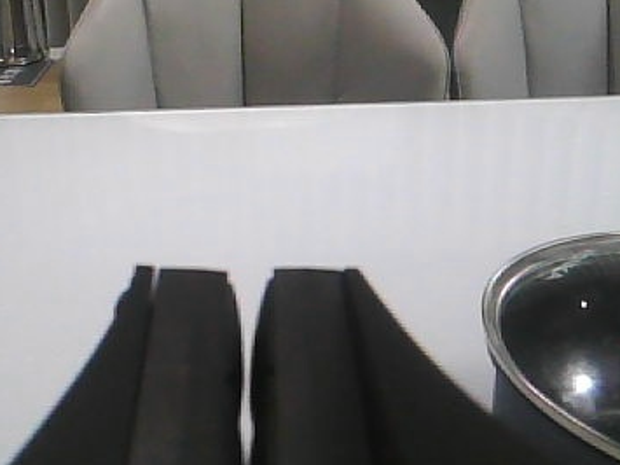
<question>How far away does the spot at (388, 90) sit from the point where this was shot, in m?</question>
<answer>1.089 meters</answer>
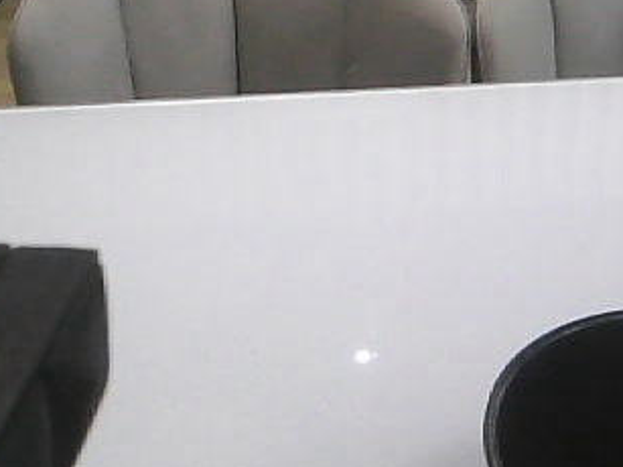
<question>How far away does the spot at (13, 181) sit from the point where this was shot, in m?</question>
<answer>0.744 meters</answer>
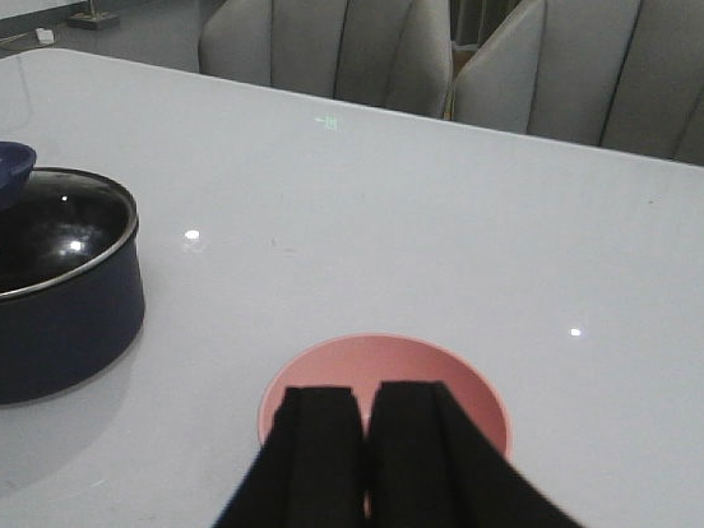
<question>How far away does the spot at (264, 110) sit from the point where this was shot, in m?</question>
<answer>0.883 meters</answer>
